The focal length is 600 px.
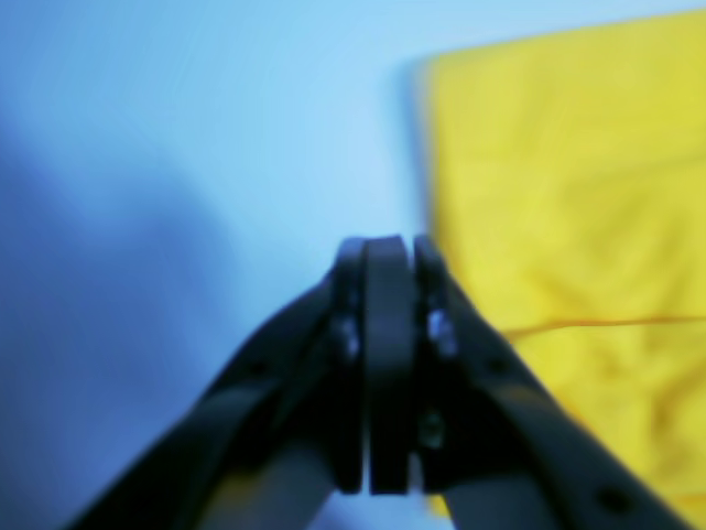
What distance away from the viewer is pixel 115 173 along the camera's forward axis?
284mm

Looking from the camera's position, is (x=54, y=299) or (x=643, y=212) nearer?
(x=643, y=212)

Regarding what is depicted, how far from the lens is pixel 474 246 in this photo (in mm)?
218

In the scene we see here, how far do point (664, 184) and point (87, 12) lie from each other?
263mm

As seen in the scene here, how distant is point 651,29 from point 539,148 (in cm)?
5.2

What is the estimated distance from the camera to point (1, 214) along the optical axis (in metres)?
0.310

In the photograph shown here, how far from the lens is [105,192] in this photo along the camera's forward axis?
28.6 centimetres

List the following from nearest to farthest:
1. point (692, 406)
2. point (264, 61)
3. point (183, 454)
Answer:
point (183, 454)
point (692, 406)
point (264, 61)

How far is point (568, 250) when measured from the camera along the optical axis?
0.203 meters

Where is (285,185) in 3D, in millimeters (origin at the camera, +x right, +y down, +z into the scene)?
(-27, -32, 251)

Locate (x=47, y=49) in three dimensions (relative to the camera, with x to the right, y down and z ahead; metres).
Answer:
(-0.147, -0.104, 0.300)

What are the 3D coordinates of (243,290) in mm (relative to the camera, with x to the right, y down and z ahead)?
(-46, 11, 255)

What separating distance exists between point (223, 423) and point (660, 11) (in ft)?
0.659

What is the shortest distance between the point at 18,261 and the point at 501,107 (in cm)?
24.4

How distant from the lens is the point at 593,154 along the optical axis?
0.202 meters

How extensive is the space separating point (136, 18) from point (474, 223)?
0.183 metres

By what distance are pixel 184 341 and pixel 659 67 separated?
21.3cm

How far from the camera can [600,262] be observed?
0.199m

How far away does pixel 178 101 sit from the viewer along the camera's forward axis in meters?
0.272

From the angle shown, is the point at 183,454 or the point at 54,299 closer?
the point at 183,454

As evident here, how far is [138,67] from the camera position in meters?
0.280

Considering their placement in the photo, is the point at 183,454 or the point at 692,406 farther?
the point at 692,406

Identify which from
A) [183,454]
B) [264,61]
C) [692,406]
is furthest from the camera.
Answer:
[264,61]
